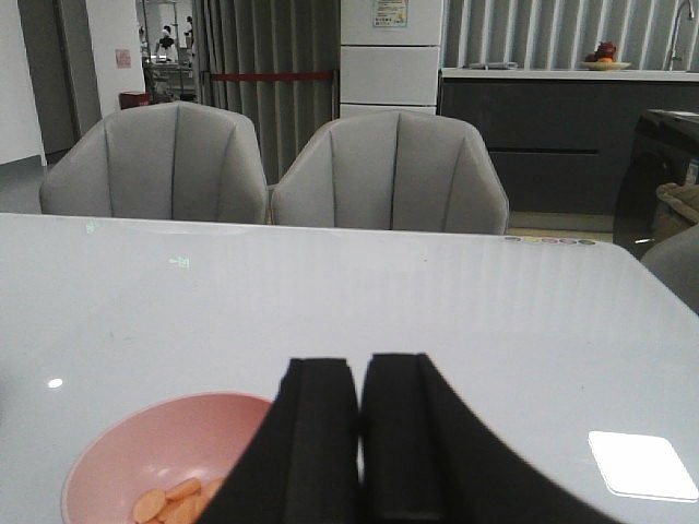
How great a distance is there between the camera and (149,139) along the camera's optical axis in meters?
1.191

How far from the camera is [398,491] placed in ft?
0.252

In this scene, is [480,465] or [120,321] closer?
[480,465]

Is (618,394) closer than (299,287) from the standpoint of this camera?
Yes

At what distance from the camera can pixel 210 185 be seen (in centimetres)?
116.9

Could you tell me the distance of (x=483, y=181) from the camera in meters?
1.026

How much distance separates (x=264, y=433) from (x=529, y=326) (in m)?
0.535

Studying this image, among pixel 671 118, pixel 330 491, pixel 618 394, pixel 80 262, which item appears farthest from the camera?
pixel 671 118

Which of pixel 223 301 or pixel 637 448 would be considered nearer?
pixel 637 448

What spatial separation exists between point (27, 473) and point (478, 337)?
401 mm

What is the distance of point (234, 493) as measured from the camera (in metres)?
0.069

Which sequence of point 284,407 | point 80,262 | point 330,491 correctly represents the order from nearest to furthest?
point 330,491 → point 284,407 → point 80,262

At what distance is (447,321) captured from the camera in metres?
0.585

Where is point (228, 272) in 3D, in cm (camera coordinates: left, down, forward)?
(16.5, 2.9, 70.9)

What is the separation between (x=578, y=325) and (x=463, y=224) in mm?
502

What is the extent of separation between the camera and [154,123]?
1.194 meters

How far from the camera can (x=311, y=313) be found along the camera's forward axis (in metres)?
0.598

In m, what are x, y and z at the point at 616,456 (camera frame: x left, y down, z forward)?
(-0.190, 0.149, 0.391)

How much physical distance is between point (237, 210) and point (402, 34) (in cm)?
212.8

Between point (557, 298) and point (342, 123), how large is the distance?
677mm

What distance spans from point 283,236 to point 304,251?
0.255 feet

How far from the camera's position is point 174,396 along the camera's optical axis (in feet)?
1.490

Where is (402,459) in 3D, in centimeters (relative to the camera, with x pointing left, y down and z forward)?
(-0.8, 3.2, 8.3)
